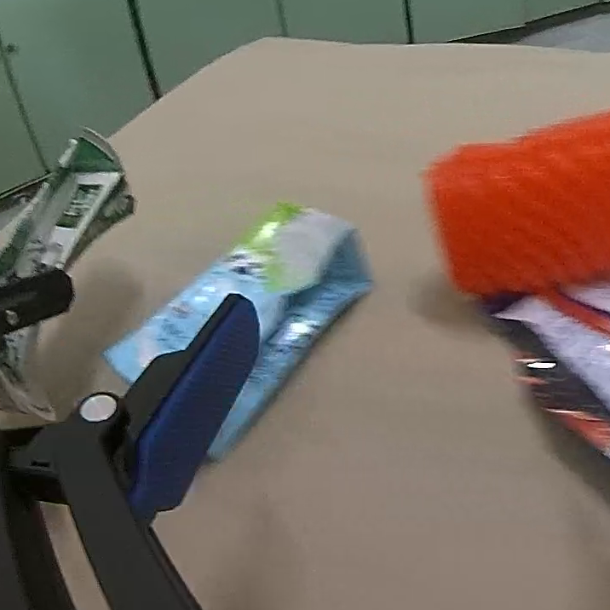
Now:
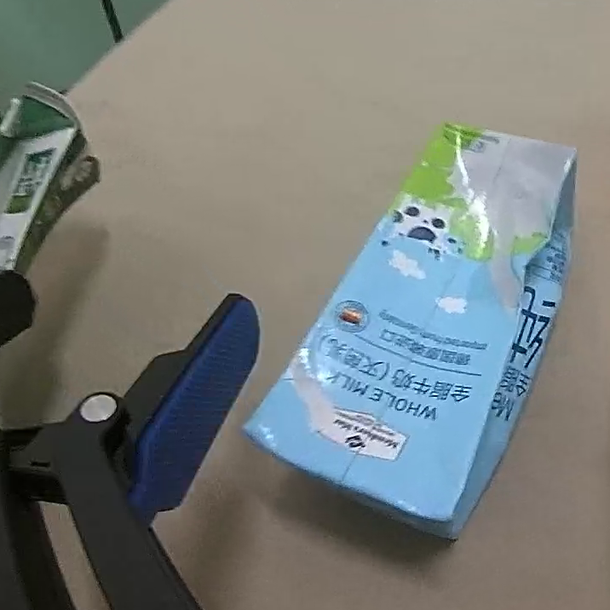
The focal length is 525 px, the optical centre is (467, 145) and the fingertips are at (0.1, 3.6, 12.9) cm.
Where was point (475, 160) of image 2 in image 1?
[291, 227]
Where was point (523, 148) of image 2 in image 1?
[323, 221]
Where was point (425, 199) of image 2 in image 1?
[252, 249]
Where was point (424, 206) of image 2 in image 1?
[250, 254]
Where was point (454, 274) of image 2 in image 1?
[257, 300]
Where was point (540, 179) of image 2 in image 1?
[325, 244]
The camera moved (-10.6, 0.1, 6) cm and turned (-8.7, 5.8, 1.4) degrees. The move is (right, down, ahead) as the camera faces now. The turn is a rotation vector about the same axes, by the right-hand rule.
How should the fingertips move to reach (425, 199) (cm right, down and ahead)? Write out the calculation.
Match in image 1: (252, 249)
Lens distortion: too large to triangulate
Estimated depth ~ 14.5 cm
Right of the camera = (x - centre x) * depth / focal length = (425 - 467) * 14.5 / 525 = -1.2 cm
Down from the camera = (y - centre y) * depth / focal length = (199 - 145) * 14.5 / 525 = 1.5 cm
Offset = (right, down, depth) - fingertips = (-1.2, 1.5, 14.5) - (0.1, 3.6, 12.9) = (-1.3, -2.1, 1.6) cm
Between the fingers? no
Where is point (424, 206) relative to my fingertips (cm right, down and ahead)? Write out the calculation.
Match in image 1: (250, 254)
Lens distortion: too large to triangulate
Estimated depth ~ 14.3 cm
Right of the camera = (x - centre x) * depth / focal length = (424 - 467) * 14.3 / 525 = -1.2 cm
Down from the camera = (y - centre y) * depth / focal length = (206 - 145) * 14.3 / 525 = 1.7 cm
Offset = (right, down, depth) - fingertips = (-1.2, 1.7, 14.3) - (0.1, 3.6, 12.9) = (-1.3, -1.9, 1.4) cm
Between the fingers? no
